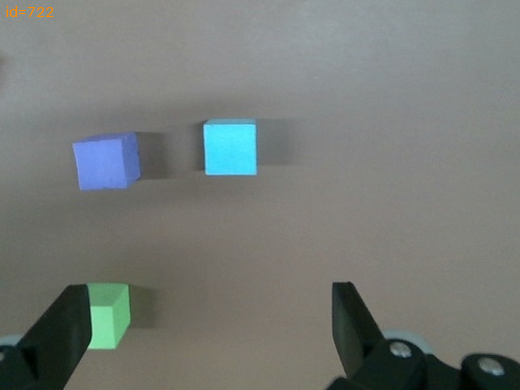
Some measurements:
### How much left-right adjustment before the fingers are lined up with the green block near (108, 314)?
150 millimetres to the left

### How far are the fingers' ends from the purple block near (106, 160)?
348 millimetres

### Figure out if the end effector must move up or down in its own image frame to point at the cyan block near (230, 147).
Up

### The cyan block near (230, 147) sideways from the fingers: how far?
3 millimetres to the right

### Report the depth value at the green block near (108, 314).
512 millimetres

